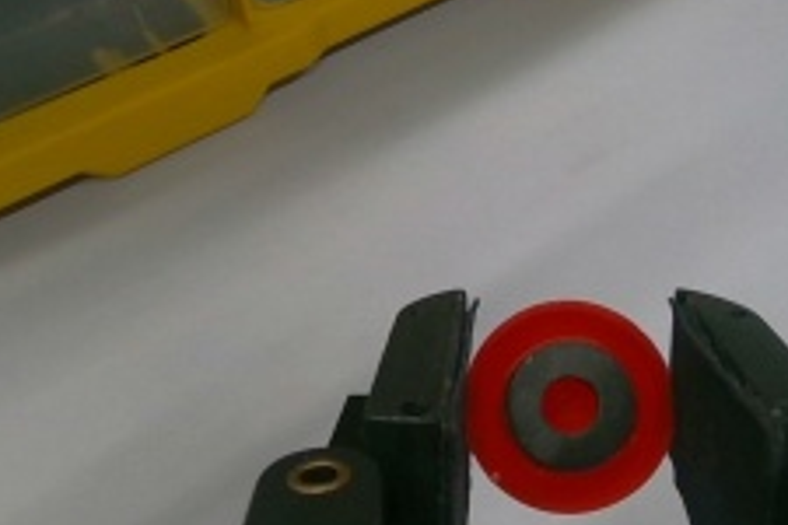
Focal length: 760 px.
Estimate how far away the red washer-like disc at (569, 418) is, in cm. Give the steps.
Real span ≈ 2.6 cm
Opposite edges: (569, 302), (569, 512)
Span in the image = 512 - 302 = 210 px
Distance from the camera = focal length · real span / span in the image = 760 · 2.6 / 210 = 9.4 cm
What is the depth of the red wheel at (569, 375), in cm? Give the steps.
Real span ≈ 2.6 cm
Opposite edges: (569, 302), (569, 512)
Span in the image = 512 - 302 = 210 px
Distance from the camera = focal length · real span / span in the image = 760 · 2.6 / 210 = 9.4 cm
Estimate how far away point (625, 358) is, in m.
0.093
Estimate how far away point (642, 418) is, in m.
0.092
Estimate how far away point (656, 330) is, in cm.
21.6
